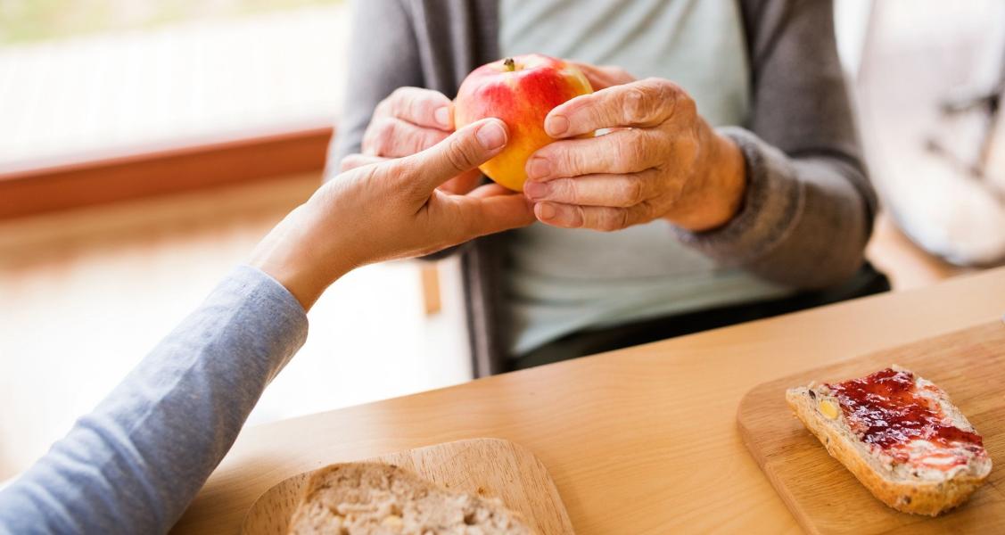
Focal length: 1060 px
Measure how far the spot at pixel (569, 283) and the slice of bread seen at (895, 446) are from each other.
Answer:
305 mm.
How far into the scene is the spot at pixel (807, 294), counting from the camera?
Answer:
804 mm.
The spot at pixel (808, 77) vs the apple seen at (516, 107): is the first one farther from the camera? Answer yes or no.
Answer:
Yes.
Depth of the slice of bread seen at (895, 446) from the viewer?
Answer:
541 mm.
Is the spot at pixel (811, 413) nearer the camera than the spot at pixel (569, 283), or is it the reverse?
Answer:
The spot at pixel (811, 413).
what's the real distance the spot at pixel (807, 294) to the apple seen at (516, 107)
Answer:
328 mm.
